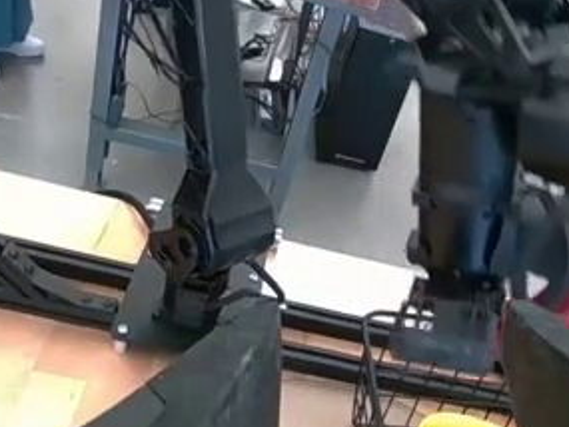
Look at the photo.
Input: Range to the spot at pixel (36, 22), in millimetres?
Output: ~2841 mm
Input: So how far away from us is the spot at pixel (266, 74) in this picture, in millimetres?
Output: ~2378 mm
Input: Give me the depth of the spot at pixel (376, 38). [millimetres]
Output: ~2261 mm
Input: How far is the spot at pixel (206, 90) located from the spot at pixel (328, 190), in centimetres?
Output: ~198 cm
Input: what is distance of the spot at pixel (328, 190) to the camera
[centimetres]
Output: ~246 cm
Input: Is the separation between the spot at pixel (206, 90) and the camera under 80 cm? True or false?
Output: true
